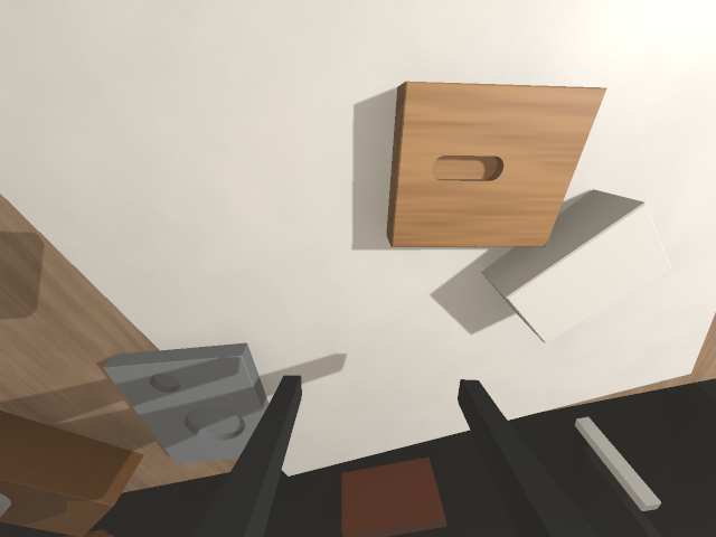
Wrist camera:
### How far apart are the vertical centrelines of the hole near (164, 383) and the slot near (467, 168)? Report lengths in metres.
roughly 0.193 meters

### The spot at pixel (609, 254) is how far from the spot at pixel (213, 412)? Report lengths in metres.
roughly 0.234 meters

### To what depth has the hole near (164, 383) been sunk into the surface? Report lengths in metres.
roughly 0.004 meters

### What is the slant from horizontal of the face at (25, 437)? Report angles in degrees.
roughly 90 degrees

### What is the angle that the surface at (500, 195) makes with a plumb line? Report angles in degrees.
roughly 90 degrees

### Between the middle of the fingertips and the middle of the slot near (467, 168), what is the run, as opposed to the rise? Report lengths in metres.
roughly 0.091 meters

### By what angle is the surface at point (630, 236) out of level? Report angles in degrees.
roughly 0 degrees

